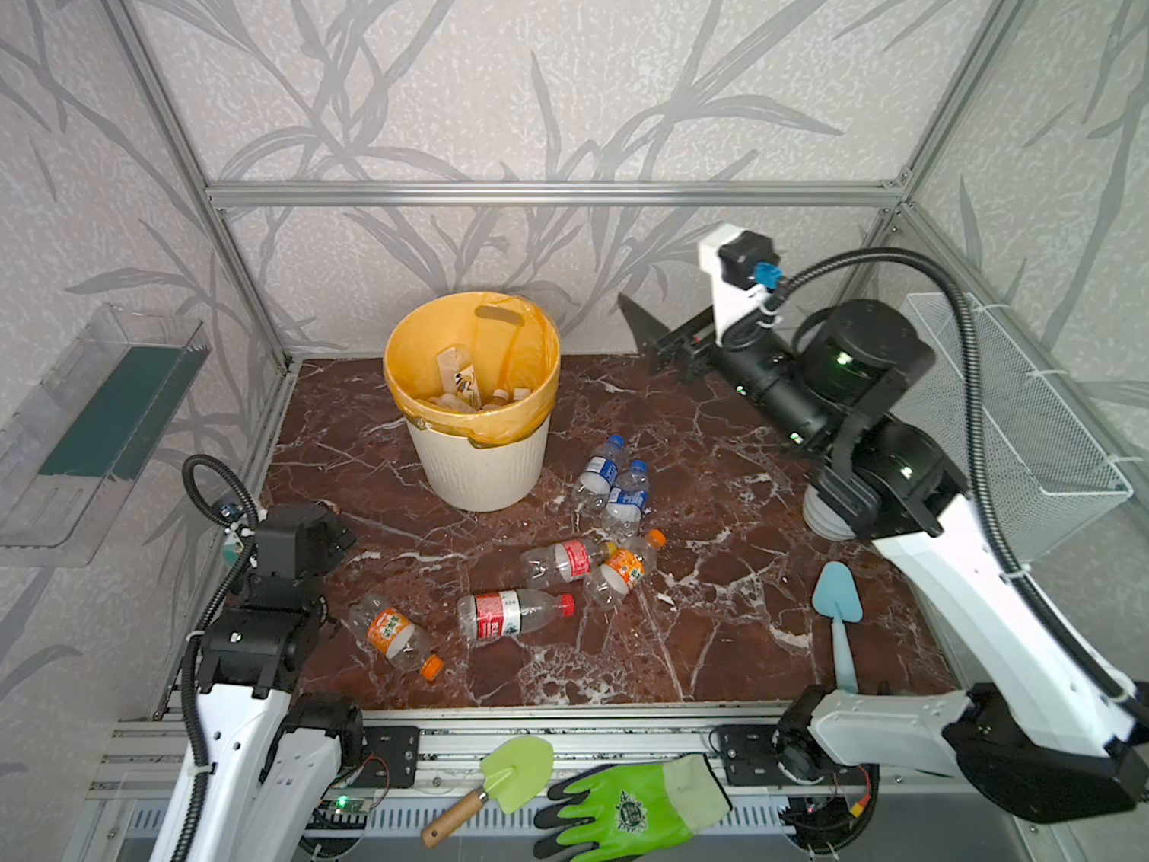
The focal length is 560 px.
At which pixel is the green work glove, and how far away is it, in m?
(636, 812), 0.696 m
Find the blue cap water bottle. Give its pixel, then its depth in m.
(600, 474), 0.974 m
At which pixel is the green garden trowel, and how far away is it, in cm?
(515, 770), 73.2 cm
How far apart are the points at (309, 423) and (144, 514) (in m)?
0.335
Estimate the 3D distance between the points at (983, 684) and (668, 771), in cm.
39.5
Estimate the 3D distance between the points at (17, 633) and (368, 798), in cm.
45.8
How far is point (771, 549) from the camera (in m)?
0.944
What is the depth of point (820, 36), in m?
0.808
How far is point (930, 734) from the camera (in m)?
0.489
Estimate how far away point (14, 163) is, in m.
0.629
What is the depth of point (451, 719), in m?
0.803
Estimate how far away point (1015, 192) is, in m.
0.776
